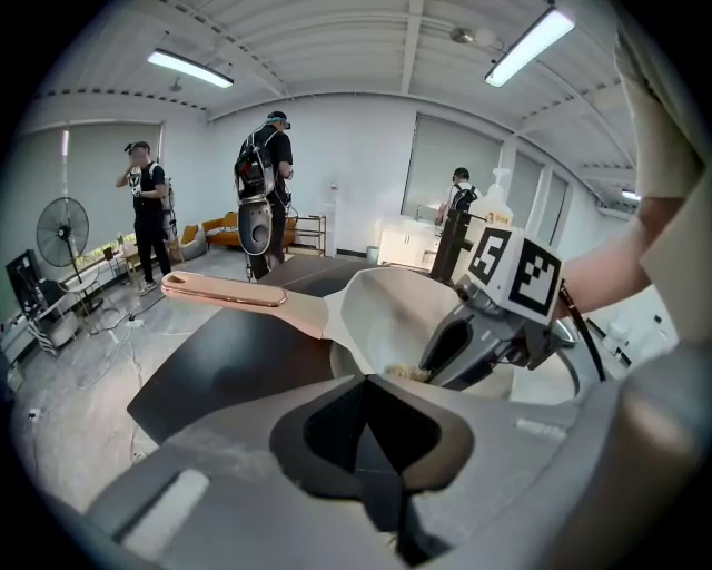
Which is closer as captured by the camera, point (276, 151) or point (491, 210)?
point (491, 210)

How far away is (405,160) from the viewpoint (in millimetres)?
2059

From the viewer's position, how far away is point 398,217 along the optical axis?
2220mm

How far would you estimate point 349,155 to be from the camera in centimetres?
209.9

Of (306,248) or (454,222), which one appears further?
(306,248)

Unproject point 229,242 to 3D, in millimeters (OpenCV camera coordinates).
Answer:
(-2165, -775, 2359)

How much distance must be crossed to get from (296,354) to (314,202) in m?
2.791

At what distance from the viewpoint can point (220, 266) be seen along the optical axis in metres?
1.982

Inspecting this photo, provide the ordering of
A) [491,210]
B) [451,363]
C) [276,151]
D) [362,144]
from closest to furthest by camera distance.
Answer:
[451,363] < [491,210] < [276,151] < [362,144]

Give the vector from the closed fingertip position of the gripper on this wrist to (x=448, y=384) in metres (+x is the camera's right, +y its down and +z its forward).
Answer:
(0.083, 0.045, 0.036)

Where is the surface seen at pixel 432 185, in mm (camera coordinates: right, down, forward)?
(1120, -1582, 2226)

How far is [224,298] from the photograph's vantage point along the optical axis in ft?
0.461

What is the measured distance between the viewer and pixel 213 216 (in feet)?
9.080

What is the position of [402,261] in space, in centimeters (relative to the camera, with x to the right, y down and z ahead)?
(62.0, -39.3, 235.9)

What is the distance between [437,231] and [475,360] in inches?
89.95

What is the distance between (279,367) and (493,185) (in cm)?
55.5

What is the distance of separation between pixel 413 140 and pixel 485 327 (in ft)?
9.454

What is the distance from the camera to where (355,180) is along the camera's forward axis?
2.270 metres

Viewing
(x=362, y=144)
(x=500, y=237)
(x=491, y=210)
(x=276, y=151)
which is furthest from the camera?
(x=362, y=144)

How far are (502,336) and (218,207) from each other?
168.94 inches

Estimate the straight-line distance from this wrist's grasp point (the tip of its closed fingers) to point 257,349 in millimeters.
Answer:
154

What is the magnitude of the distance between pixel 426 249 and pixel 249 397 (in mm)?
2425

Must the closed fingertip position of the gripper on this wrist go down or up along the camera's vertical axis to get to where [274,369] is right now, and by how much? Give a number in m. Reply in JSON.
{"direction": "down", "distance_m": 0.037}

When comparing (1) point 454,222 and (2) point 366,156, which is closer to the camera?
(1) point 454,222

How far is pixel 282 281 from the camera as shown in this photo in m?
0.327

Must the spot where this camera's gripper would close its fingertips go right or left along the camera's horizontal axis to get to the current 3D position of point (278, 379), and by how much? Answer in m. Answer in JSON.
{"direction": "left", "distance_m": 0.094}

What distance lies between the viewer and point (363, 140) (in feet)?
6.488
